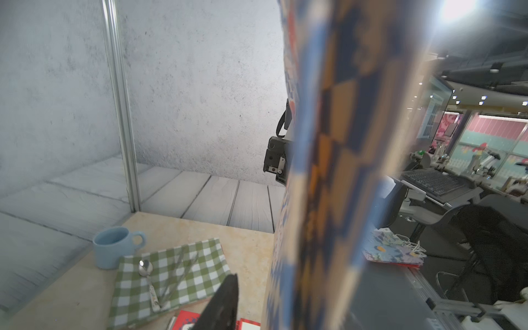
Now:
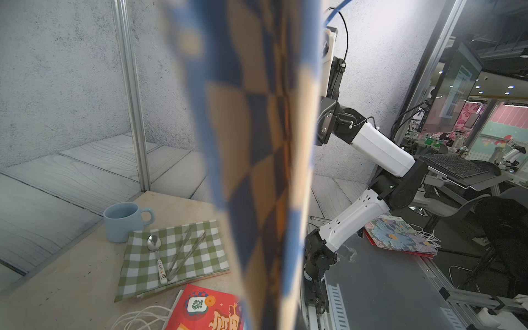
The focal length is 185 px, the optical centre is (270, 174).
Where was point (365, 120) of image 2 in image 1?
moved
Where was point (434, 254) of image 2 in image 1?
[420, 264]
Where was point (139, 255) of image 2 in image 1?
[130, 281]
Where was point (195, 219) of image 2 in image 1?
[187, 239]
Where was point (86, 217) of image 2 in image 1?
[74, 243]
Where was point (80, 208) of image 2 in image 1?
[68, 235]
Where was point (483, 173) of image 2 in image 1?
[459, 188]
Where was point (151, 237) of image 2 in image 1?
[142, 261]
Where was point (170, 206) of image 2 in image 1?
[161, 227]
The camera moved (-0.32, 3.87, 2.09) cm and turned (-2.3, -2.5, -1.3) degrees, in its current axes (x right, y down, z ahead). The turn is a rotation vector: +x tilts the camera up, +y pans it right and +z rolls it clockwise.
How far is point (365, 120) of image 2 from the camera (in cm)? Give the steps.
Match in image 1: it moved, so can't triangulate
Depth by eye ≈ 39.2 cm
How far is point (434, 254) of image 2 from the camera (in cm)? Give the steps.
Match in image 1: (420, 264)
Lens distortion: small, but non-square pixels can throw off triangulation
Depth by eye ≈ 77.1 cm
